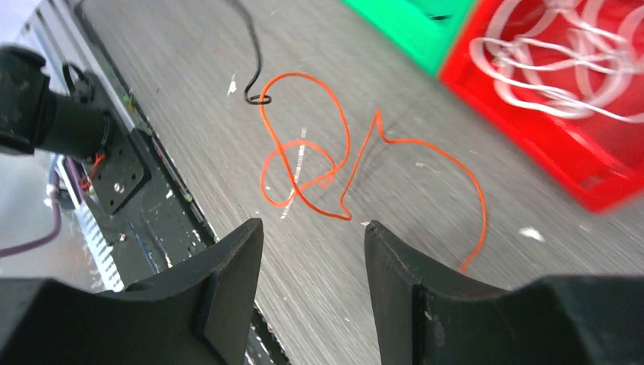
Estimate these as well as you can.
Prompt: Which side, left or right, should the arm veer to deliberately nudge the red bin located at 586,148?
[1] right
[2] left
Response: [1]

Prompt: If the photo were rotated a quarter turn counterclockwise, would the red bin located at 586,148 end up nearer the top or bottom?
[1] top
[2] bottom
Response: [1]

